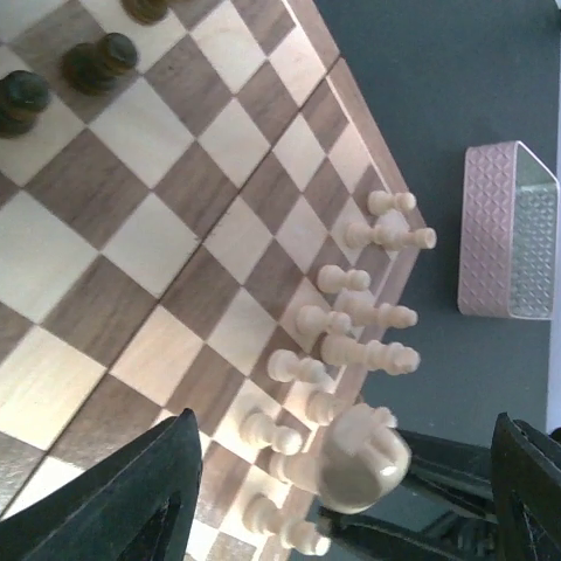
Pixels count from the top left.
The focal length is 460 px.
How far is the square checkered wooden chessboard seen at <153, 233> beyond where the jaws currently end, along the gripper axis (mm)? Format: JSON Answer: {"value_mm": 92}
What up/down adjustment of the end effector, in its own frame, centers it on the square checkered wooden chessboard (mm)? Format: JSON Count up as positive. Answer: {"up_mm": 13}
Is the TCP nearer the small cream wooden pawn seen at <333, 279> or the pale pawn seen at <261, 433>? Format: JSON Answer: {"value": "pale pawn"}
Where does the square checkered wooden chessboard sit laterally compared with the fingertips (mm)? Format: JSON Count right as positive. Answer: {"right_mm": -74}
